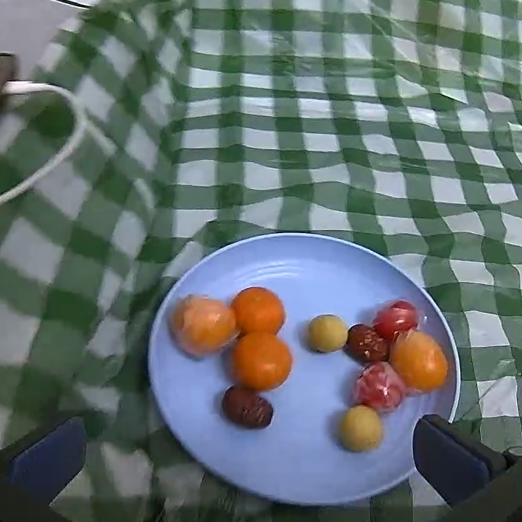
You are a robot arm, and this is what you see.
[request] Which side of the orange fruit @ (262,362) would I tap, right or left as seen in the image, to move it farther from the yellow-green fruit @ (360,429)?
[reply] right
[request] If the yellow-green fruit @ (360,429) were knocked straight sideways toward the closer of the photo's left and right edges, which edge would it head for, left or right?
[reply] right
